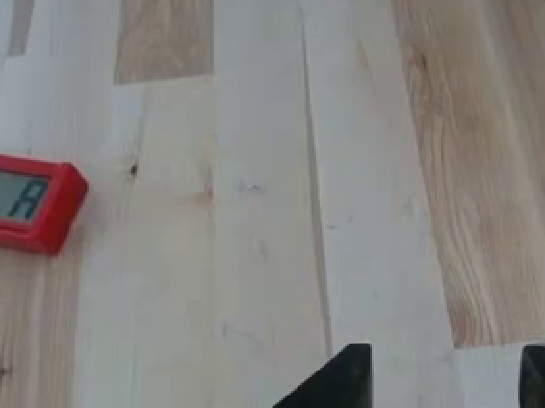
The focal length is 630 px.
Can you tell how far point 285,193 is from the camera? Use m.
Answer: 0.264 m.
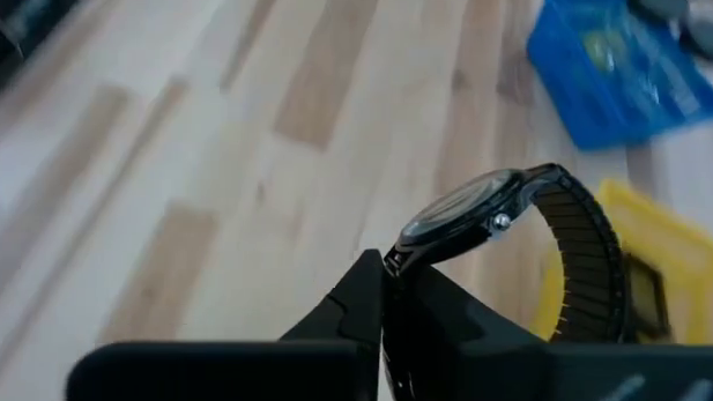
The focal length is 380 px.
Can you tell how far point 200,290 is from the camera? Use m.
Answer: 0.233 m.
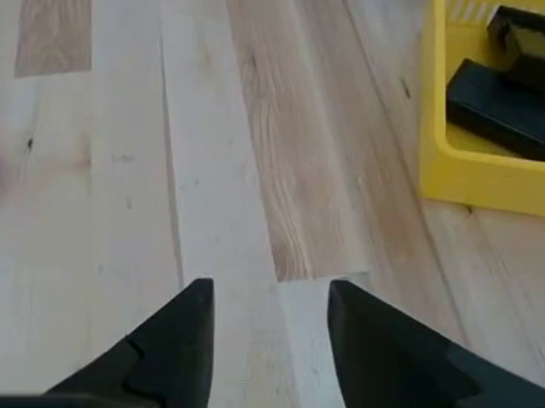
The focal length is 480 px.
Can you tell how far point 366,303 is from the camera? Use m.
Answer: 0.094 m.
